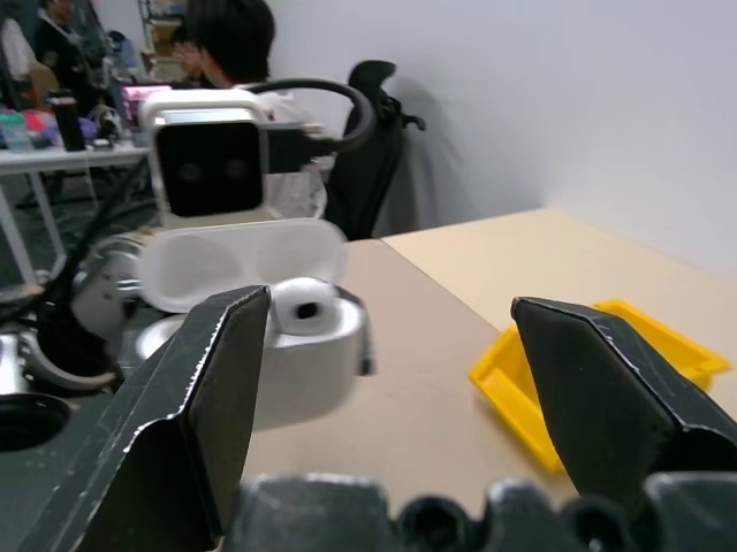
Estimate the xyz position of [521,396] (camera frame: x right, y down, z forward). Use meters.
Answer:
(0.131, 0.100, 0.374)

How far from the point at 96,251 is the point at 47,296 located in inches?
2.00

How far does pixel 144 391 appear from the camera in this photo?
0.200 feet

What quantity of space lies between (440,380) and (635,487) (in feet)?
1.248

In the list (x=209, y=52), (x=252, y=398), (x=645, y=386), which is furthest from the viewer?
(x=209, y=52)

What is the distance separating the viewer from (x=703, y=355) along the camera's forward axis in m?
0.368

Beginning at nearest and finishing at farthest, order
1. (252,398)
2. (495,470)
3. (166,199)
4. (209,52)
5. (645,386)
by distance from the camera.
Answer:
(645,386) < (252,398) < (166,199) < (495,470) < (209,52)

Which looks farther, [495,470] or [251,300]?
[495,470]

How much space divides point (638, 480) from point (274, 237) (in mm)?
131

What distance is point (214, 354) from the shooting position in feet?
0.219

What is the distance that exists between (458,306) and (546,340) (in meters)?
0.488

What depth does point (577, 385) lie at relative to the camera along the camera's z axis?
0.253ft

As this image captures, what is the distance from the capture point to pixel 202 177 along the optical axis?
17.4cm

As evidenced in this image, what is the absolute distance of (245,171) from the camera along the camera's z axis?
181mm

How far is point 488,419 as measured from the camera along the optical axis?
390 millimetres

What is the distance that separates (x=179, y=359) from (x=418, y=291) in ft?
1.804

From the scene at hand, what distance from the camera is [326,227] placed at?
0.560 ft

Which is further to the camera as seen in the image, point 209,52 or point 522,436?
point 209,52

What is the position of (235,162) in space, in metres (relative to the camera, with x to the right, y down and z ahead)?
(-0.049, -0.044, 0.177)

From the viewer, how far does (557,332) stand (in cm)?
8.4

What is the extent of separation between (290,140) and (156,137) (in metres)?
0.053

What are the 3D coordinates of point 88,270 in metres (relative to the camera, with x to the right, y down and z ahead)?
(-0.155, -0.003, 0.256)

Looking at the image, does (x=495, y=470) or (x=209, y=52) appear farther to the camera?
(x=209, y=52)
